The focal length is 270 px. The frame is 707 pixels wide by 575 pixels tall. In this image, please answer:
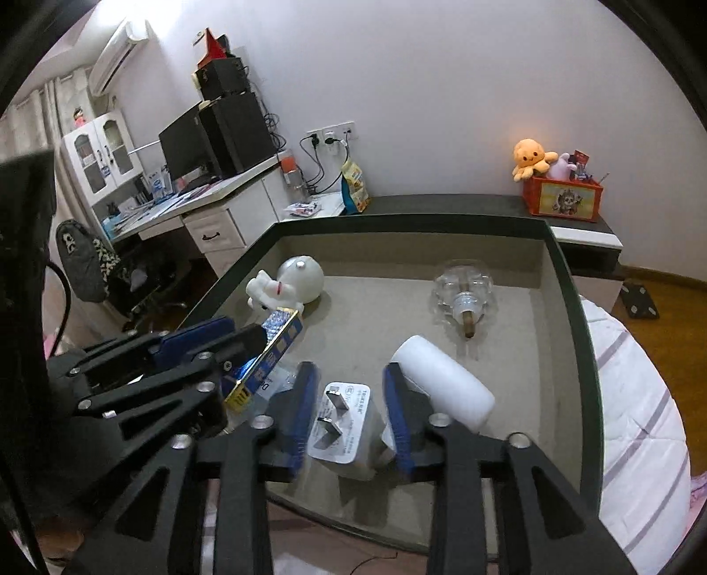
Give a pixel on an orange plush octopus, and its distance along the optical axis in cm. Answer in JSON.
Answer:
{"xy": [530, 157], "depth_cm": 71.0}

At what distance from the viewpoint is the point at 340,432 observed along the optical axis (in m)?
0.104

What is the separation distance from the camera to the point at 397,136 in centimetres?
99.6

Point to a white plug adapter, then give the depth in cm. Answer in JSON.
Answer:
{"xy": [347, 424], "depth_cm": 10.7}

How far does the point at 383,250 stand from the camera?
0.822 feet

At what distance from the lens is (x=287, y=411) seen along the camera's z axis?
0.083 metres

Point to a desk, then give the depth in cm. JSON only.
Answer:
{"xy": [199, 194], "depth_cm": 97.6}

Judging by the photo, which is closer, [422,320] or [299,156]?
[422,320]

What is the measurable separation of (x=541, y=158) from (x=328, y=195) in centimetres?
97.1

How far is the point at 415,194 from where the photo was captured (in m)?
1.155

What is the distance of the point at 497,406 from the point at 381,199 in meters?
1.189

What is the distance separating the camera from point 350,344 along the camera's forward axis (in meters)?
0.203

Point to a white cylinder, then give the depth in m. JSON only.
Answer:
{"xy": [446, 390], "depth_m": 0.106}

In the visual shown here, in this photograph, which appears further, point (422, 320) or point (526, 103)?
point (526, 103)

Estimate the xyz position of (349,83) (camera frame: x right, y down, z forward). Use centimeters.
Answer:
(0.6, -92.9, 87.5)

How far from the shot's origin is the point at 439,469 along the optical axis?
0.199 feet

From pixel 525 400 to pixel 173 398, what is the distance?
0.179 m

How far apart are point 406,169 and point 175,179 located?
1378 millimetres

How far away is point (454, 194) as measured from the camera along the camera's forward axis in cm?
107.8

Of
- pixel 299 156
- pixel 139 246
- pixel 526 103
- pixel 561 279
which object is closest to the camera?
pixel 561 279

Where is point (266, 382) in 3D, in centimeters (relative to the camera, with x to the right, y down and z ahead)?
(-4.9, 4.8, 15.5)
